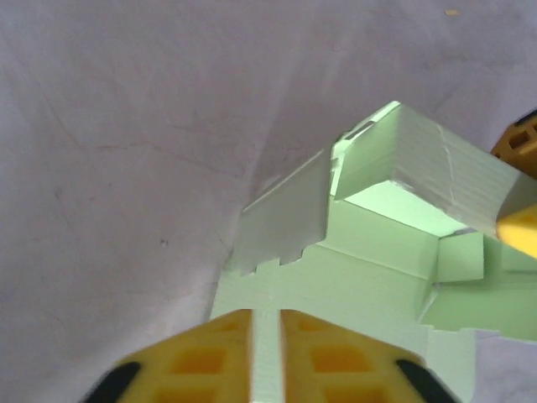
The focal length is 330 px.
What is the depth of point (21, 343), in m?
0.154
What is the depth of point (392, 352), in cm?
6.7
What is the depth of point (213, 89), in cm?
21.9
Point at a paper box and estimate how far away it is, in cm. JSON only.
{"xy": [373, 241], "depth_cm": 24.8}
